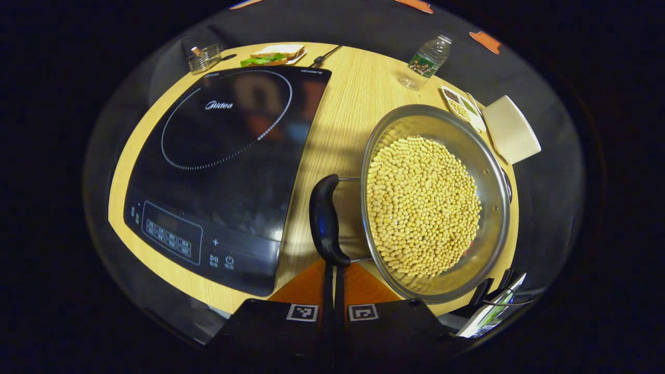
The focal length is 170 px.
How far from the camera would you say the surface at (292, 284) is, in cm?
8.6
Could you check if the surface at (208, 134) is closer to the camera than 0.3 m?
Yes.
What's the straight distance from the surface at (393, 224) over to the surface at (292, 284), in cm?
15.1
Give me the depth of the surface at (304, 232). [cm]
18.9
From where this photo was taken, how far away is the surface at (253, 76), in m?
0.198
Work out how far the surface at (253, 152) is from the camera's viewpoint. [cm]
16.5
